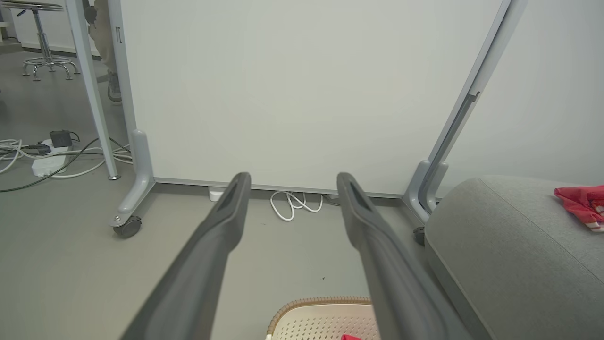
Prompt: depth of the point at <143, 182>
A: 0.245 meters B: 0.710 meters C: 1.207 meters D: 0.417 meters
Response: B

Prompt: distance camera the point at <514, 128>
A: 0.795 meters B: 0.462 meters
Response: A

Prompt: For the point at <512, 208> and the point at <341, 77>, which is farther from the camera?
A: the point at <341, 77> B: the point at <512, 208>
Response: A

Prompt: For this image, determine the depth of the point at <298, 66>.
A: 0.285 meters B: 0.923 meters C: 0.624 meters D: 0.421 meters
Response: C

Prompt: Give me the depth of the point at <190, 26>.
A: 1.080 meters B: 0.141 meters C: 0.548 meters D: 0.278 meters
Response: C

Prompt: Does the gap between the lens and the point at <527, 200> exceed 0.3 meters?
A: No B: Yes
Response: B

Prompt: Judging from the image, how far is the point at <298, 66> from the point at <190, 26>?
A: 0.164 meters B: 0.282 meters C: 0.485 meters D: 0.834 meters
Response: B

